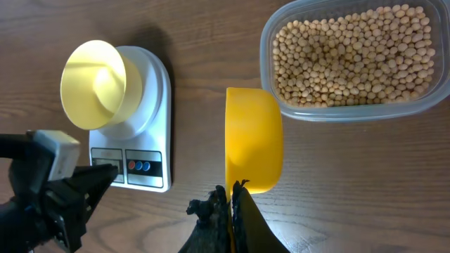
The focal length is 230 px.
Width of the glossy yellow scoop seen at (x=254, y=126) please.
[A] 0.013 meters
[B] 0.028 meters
B
